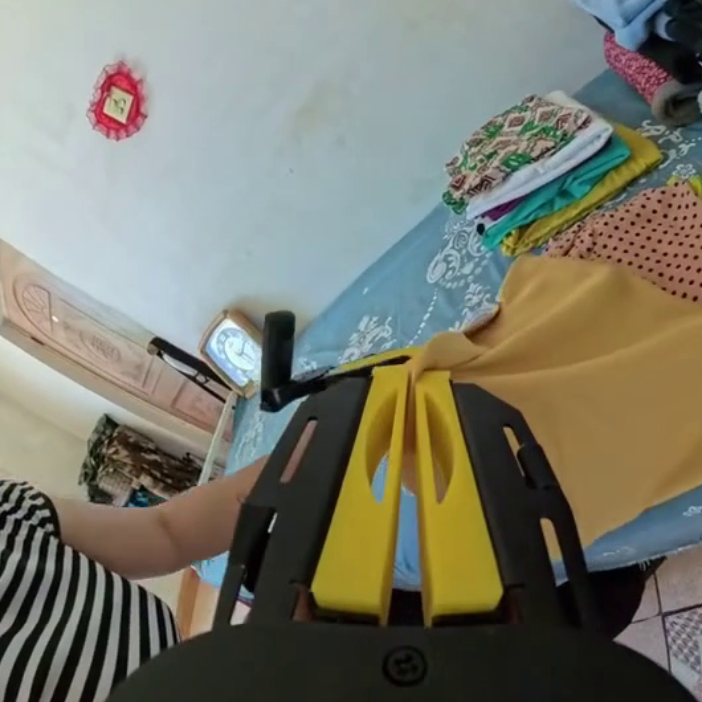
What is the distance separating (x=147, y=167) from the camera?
4.099ft

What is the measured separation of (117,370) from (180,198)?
5.160ft

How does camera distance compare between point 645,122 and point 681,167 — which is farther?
point 645,122

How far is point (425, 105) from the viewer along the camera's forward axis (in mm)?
1001

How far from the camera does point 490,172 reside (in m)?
0.61

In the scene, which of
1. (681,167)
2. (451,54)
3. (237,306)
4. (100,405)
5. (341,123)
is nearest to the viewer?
(681,167)

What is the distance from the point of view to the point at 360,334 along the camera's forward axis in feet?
3.89

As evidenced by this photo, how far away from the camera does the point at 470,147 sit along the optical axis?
0.80 m

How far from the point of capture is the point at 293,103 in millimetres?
1057

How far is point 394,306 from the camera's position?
1.09m

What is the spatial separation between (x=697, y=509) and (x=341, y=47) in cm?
134.6

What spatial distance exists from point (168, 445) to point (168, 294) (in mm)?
1659

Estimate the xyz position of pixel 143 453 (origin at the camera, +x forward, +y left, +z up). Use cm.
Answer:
(259.6, 162.4, -75.3)

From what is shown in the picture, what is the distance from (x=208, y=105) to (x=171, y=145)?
0.22m

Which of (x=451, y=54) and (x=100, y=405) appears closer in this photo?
(x=451, y=54)

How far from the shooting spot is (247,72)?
990mm

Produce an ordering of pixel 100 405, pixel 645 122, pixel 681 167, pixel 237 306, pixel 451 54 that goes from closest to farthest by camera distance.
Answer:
pixel 681 167
pixel 645 122
pixel 451 54
pixel 237 306
pixel 100 405

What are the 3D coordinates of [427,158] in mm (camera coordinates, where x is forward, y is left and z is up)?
(1123, -233, 640)

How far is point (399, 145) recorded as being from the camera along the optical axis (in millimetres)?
1109

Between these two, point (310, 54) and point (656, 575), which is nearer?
point (656, 575)

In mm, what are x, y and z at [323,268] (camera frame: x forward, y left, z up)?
(1489, 114, 333)

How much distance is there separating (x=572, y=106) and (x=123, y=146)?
148.7 centimetres

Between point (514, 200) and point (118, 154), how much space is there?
1.45 metres
